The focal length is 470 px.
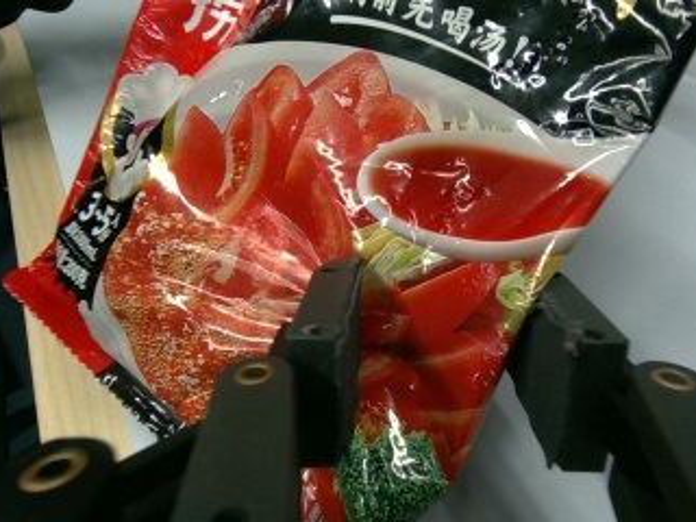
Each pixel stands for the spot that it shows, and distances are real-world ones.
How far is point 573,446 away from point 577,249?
0.280 ft

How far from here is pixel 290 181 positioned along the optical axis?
112mm

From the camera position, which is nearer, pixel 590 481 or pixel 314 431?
pixel 314 431

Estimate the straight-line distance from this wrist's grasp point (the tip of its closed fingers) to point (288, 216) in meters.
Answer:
0.037

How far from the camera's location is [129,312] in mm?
128

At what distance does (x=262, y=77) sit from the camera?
12.1 centimetres

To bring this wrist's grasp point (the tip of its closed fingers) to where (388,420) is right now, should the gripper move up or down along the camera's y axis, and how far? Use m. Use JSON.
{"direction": "down", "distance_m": 0.024}

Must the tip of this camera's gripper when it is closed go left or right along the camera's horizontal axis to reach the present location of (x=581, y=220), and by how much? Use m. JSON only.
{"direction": "right", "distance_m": 0.023}

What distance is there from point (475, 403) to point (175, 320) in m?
0.076

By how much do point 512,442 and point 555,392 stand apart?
0.050 meters

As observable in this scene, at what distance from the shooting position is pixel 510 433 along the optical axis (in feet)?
0.379

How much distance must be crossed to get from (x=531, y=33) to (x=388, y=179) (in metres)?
0.039

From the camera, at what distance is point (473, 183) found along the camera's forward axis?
0.089 m

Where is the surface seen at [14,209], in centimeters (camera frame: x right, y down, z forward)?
(-16.5, -2.6, 24.9)

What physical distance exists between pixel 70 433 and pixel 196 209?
91mm

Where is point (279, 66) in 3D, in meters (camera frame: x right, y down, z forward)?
(-0.017, -0.048, 0.118)

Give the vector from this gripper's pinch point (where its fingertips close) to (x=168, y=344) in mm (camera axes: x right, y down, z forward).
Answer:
(-62, 14, 8)

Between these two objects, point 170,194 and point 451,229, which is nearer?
point 451,229

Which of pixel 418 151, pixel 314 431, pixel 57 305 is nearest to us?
pixel 314 431

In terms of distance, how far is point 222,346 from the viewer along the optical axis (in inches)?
4.30

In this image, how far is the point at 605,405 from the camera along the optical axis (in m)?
0.065

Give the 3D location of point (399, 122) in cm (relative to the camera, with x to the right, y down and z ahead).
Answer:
(1.1, -2.9, 9.8)

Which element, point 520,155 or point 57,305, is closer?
point 520,155

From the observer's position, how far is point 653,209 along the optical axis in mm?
141

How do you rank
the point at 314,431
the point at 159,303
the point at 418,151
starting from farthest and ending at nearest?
1. the point at 159,303
2. the point at 418,151
3. the point at 314,431

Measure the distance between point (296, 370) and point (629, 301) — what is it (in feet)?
0.339

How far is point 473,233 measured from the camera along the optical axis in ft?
0.287
